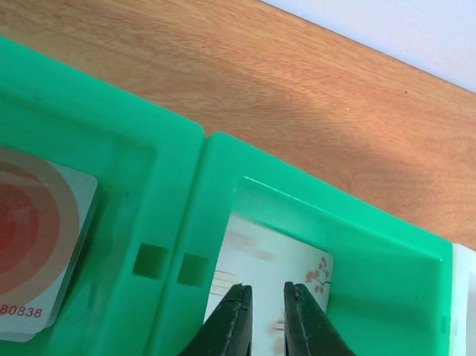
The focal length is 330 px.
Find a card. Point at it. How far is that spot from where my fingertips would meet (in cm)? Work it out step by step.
Where the fingertips would meet: pixel (268, 302), depth ≈ 9.5 cm
Card: pixel (47, 198), depth ≈ 11.0 cm
Forward = object depth − fingertip depth = 11.0 − 9.5 = 1.5 cm
Right of the fingertips ≈ -7.5 cm
Down from the fingertips ≈ -2.9 cm
Straight-line distance = √(forward² + right² + down²) = √(1.5² + (-7.5)² + (-2.9)²) = 8.2 cm
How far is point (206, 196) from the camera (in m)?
0.085
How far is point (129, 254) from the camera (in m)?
0.073
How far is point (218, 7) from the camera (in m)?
0.184
